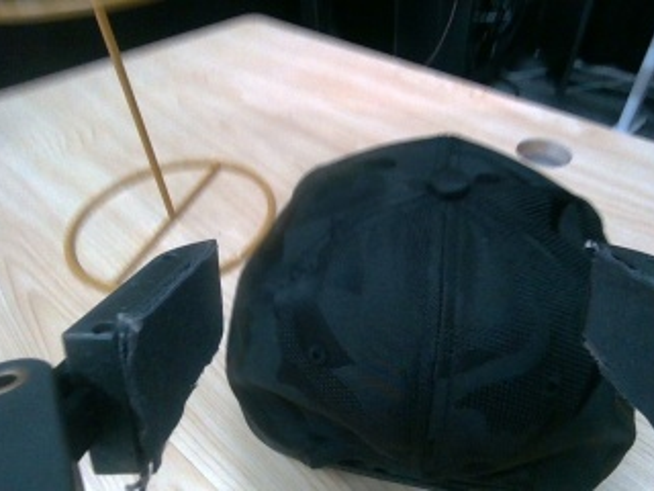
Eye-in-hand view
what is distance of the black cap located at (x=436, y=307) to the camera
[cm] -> 14.1 centimeters
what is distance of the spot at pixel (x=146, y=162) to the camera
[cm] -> 43.3 centimeters
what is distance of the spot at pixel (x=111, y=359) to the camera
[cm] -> 6.5 centimeters
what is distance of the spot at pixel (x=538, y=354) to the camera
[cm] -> 13.3 centimeters
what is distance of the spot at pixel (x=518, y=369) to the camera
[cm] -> 13.5 centimeters
